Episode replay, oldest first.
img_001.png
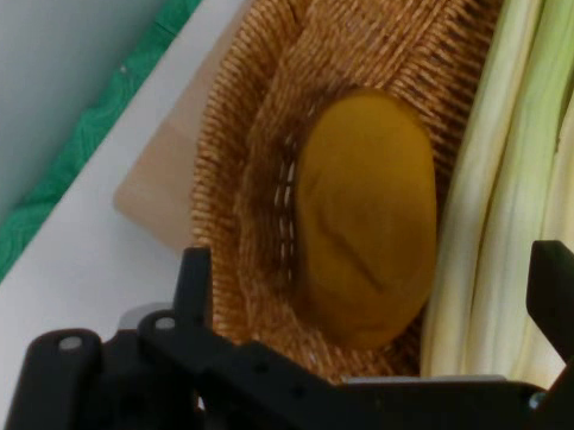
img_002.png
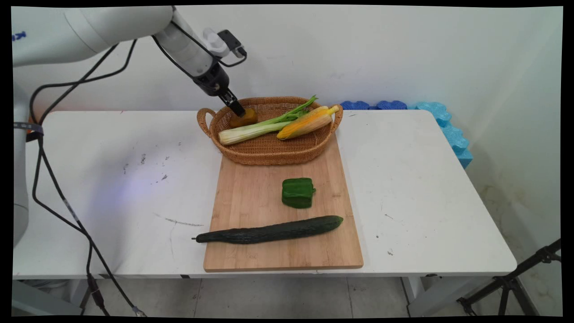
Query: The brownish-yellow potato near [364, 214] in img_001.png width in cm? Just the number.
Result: 4.6
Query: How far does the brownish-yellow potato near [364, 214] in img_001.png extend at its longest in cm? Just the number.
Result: 9.1
